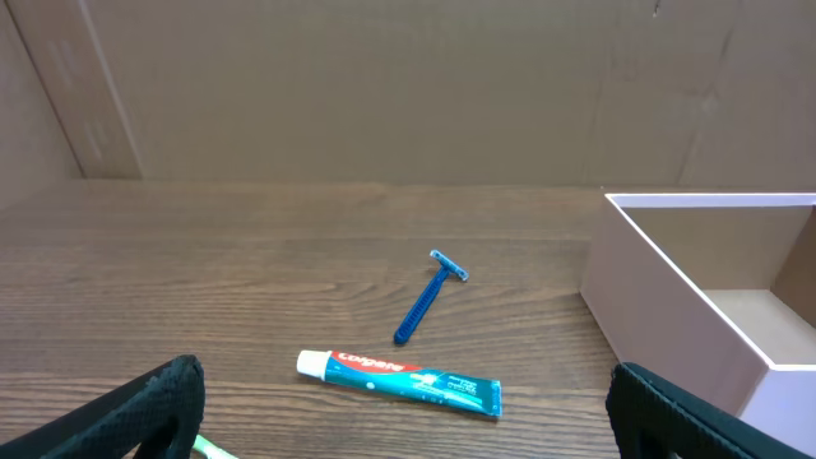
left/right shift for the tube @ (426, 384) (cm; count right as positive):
1.2
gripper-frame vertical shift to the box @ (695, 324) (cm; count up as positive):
-7.6
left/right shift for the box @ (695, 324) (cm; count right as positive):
16.0
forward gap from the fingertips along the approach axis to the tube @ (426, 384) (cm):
13.6
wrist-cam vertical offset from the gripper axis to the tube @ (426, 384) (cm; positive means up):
-14.5
